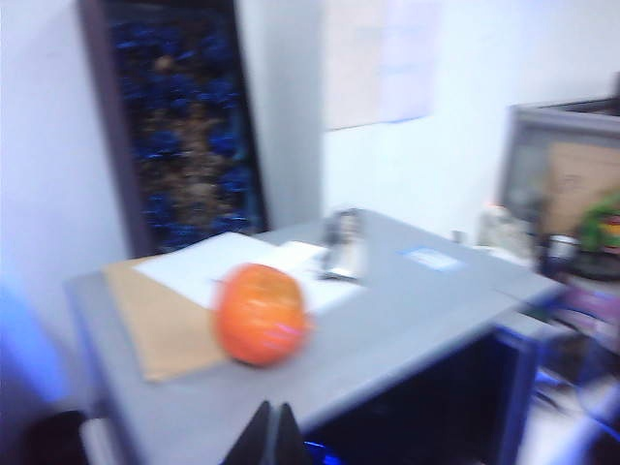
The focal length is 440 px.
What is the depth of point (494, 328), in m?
0.424
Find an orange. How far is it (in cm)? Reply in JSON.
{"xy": [260, 314], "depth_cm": 31.4}
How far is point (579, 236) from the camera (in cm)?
101.7
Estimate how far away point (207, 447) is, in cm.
27.6
